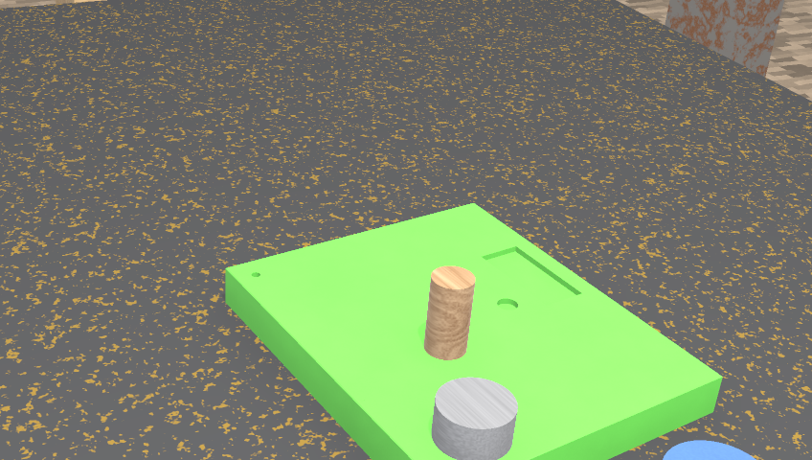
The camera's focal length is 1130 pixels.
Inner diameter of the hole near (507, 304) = 12 mm
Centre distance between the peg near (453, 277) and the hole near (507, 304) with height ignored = 57 mm
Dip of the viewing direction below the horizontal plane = 29°
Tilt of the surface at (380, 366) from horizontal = 0°
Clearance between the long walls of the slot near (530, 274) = 26 mm
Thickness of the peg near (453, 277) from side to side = 22 mm
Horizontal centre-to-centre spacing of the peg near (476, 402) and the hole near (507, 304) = 116 mm
